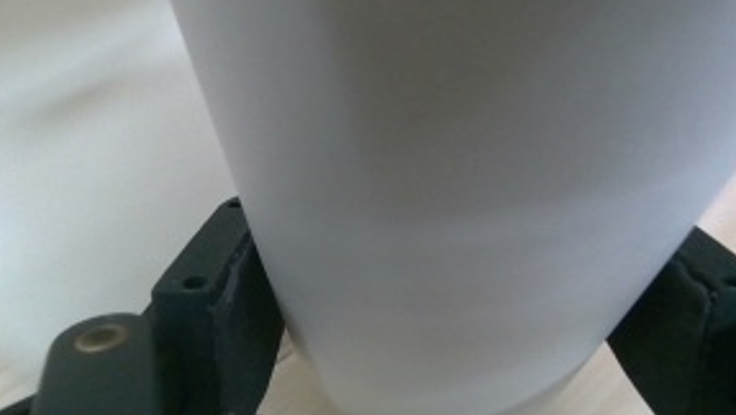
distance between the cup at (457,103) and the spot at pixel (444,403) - 0.06m
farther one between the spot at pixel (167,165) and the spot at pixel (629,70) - the spot at pixel (167,165)
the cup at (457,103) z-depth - 0.04m
